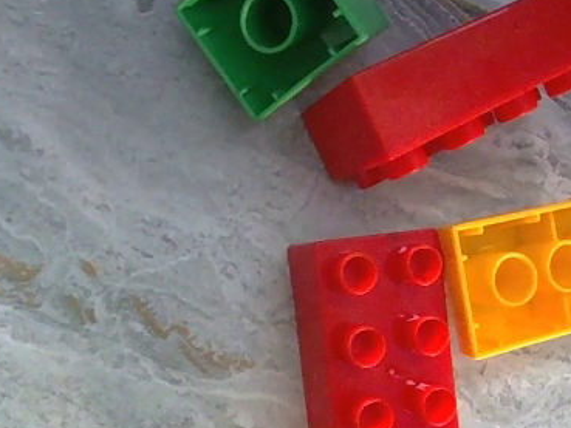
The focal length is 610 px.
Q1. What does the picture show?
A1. Plastic toy building bricks in red, green and yellow-orange lie on a grey, stone-patterned surface.

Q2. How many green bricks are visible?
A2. One

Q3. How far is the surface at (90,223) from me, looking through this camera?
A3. about 0.139 m

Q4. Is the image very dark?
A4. No, it's well lit

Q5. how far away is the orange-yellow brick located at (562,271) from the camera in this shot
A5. about 0.154 m

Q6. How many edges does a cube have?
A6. Twelve

